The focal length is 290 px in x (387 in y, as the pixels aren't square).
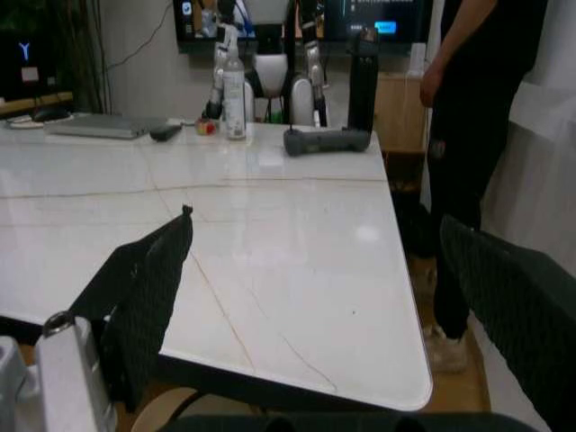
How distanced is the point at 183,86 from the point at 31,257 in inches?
101.23

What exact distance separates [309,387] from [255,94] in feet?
3.194

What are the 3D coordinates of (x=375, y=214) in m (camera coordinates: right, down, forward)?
(0.139, -0.002, 0.456)

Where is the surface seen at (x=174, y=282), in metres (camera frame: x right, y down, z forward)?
(-0.039, 0.017, 0.101)

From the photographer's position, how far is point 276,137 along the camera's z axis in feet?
2.669

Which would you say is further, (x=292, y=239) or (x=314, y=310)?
(x=292, y=239)

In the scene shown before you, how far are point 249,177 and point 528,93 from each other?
109.0 centimetres

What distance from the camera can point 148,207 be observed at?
474mm

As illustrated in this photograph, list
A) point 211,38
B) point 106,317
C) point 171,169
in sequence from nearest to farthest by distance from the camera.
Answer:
point 106,317
point 171,169
point 211,38

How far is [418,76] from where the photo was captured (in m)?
1.981

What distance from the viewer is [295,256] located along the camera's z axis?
367mm

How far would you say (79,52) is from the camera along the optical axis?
8.138 ft

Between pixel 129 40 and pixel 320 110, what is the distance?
7.737ft

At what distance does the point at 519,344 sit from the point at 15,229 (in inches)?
22.47

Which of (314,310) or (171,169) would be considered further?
(171,169)

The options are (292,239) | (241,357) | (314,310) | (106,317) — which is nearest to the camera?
(106,317)

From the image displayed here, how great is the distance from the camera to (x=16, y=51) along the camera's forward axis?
59.76 inches

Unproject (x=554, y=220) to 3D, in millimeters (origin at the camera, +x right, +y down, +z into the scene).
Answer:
(808, 10, 872)

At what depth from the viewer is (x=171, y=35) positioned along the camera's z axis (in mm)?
2555

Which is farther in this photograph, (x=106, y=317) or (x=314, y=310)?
(x=314, y=310)

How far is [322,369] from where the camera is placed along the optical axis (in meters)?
0.241

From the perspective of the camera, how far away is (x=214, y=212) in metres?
0.459

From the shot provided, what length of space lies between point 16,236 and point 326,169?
20.37 inches
